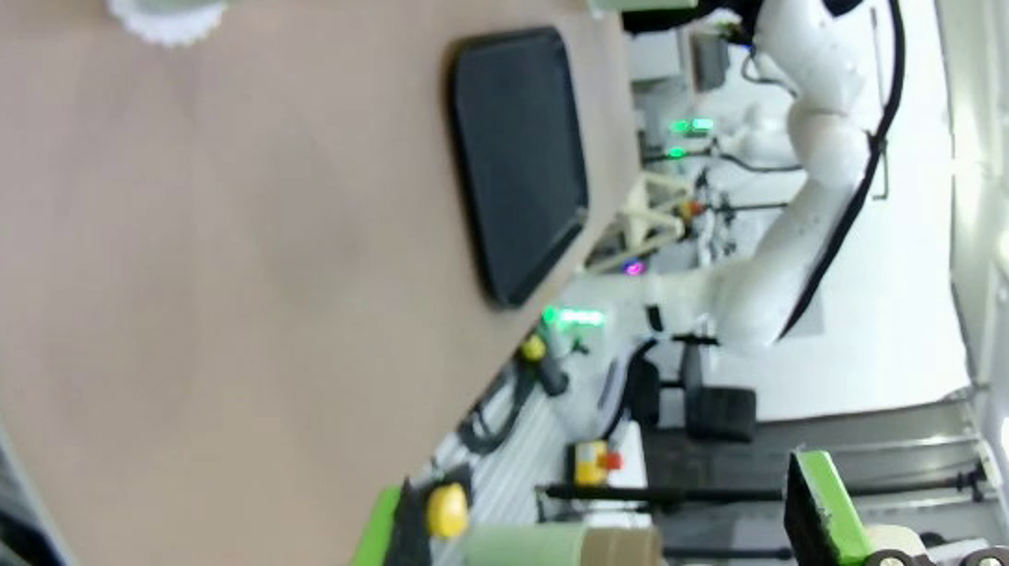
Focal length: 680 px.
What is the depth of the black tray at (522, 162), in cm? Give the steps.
True span: about 26.4 cm
Opposite edges: (501, 33), (540, 280)
Span in the image = sqrt((540 - 501)^2 + (280 - 33)^2) = 250 px
Depth = focal length * true span / span in the image = 680 * 26.4 / 250 = 71.8 cm
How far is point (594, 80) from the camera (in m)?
1.023
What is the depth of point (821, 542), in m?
0.098
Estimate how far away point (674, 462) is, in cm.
397.1
